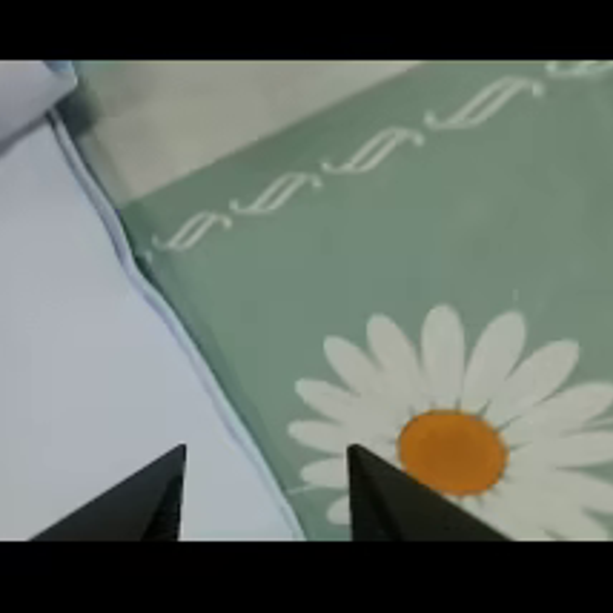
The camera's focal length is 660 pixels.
The surface at (x=522, y=150) sits 21.6 cm from the camera.
The surface at (x=227, y=184) is at a depth of 24.2 cm.
Looking through the camera, the surface at (x=368, y=322) is about 25.1 cm away.
